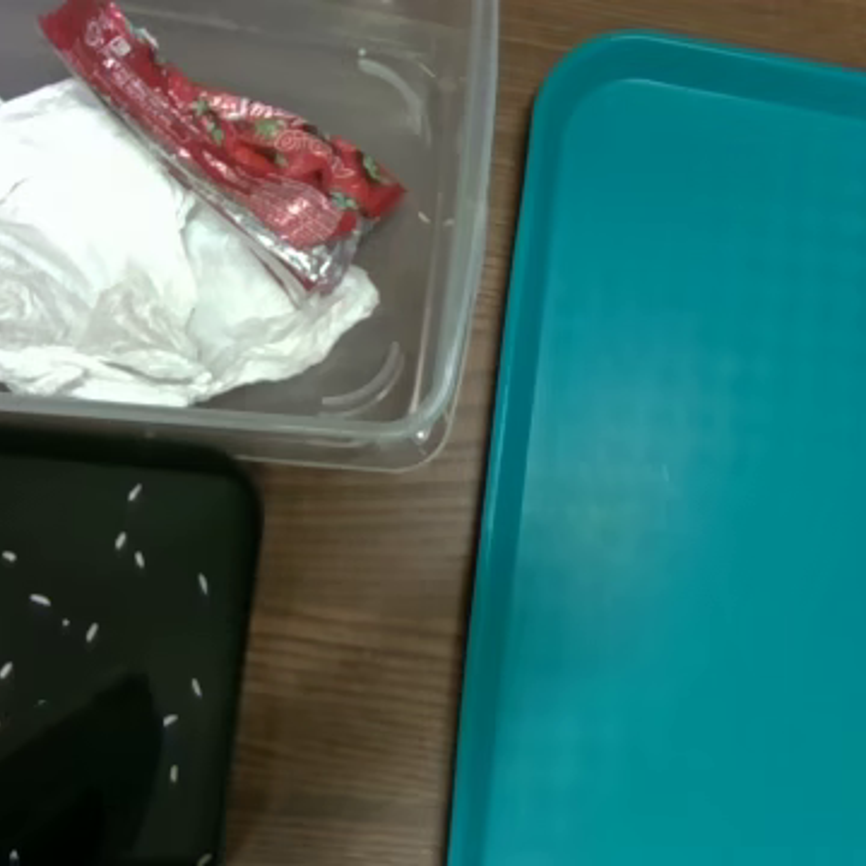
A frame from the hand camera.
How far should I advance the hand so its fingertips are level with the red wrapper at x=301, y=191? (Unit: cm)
~22.5 centimeters
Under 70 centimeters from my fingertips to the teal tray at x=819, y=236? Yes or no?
yes
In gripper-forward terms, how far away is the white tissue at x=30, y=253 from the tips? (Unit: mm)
~207 millimeters
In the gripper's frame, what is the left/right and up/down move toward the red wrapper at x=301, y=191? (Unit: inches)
left 3.4 inches, up 1.1 inches
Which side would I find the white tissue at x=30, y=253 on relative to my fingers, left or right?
left
